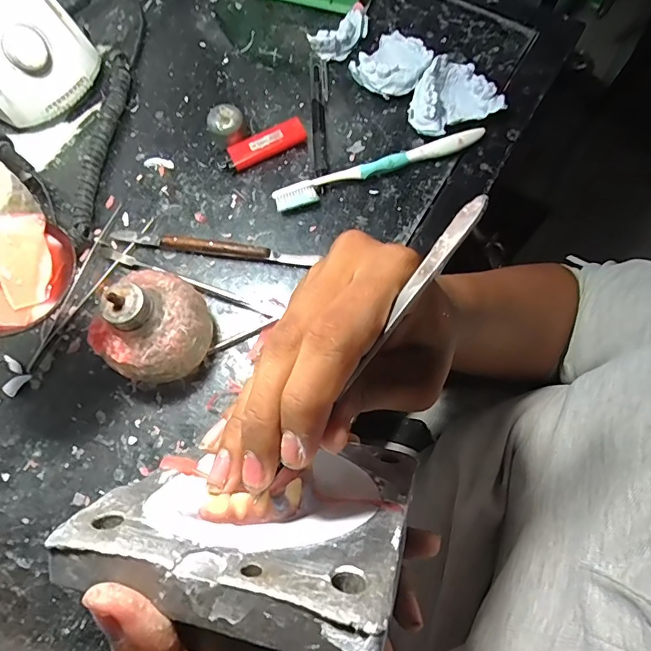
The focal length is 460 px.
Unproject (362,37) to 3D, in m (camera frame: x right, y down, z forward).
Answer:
(0.035, -0.269, 0.431)

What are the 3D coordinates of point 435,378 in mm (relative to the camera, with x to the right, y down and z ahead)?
(48, 23, 200)

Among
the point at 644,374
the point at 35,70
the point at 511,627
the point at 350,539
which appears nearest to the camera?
the point at 350,539

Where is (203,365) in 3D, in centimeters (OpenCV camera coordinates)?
(-9.1, 3.0, 34.5)

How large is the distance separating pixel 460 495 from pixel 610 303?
0.609ft

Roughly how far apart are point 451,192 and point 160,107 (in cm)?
27.2

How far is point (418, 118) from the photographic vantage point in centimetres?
38.5

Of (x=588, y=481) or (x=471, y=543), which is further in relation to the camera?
(x=471, y=543)

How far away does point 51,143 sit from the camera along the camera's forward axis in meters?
0.41

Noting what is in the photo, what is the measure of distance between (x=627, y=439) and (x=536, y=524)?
0.07 meters

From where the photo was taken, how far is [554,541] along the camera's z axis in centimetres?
25.1

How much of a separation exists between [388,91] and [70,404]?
1.189 ft

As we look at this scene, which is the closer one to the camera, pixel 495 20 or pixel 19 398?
pixel 19 398

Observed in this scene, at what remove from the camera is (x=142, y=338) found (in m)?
0.30

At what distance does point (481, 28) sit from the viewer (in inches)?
17.09

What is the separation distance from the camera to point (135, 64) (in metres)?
0.43

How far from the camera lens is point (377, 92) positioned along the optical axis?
404mm

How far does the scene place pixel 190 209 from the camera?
38.7 cm

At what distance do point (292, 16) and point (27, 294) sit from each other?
1.204 ft

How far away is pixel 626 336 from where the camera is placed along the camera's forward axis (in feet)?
1.08

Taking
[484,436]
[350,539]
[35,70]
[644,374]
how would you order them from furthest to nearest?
[35,70] → [484,436] → [644,374] → [350,539]

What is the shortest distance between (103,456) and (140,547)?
205 mm

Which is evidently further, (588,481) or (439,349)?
(588,481)
